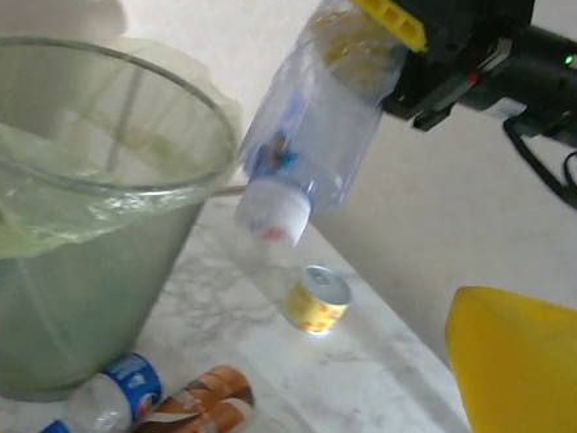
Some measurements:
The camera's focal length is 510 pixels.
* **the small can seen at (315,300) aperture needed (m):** 0.073
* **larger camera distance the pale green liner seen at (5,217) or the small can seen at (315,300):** small can
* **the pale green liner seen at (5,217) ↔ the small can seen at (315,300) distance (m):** 0.453
